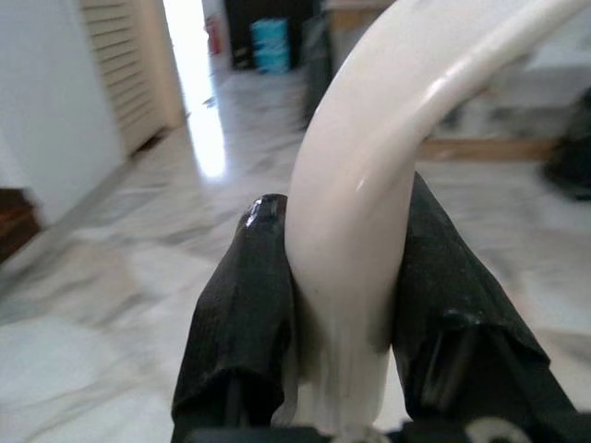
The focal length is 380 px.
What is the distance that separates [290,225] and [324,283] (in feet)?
0.036

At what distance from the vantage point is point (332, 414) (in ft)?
0.266

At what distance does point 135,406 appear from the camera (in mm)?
814

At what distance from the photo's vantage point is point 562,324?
919mm

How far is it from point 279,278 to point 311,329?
0.040ft

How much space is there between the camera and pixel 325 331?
66 millimetres

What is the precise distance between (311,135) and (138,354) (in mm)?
1002

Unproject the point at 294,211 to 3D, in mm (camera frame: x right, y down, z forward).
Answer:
(-1, 0, 61)

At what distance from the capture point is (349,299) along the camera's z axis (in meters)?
0.062

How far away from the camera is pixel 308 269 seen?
0.199ft

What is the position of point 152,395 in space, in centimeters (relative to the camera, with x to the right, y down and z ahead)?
(-32.6, 40.5, 83.1)

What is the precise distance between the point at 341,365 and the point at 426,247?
28 mm

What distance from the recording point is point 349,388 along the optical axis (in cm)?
7.5

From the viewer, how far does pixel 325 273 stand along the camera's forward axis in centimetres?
6.0

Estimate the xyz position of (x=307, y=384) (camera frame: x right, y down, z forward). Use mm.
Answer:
(2, 35, 76)

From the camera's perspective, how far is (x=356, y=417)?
0.270 feet

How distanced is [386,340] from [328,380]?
1.5 centimetres

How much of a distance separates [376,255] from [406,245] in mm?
10
